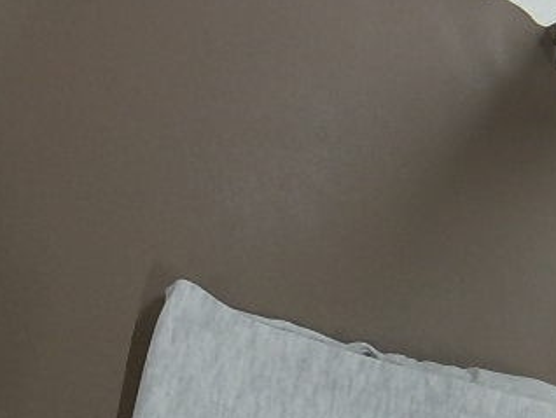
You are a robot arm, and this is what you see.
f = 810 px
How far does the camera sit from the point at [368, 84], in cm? The depth is 40.6 cm.
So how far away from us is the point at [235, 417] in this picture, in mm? Somewhere near 299 mm.
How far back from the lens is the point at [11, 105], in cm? The point at [11, 105] sits about 31.1 cm away.
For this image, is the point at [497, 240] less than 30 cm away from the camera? No
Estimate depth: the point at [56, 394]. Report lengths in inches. Looks like 10.8 in.
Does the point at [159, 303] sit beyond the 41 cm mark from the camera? No
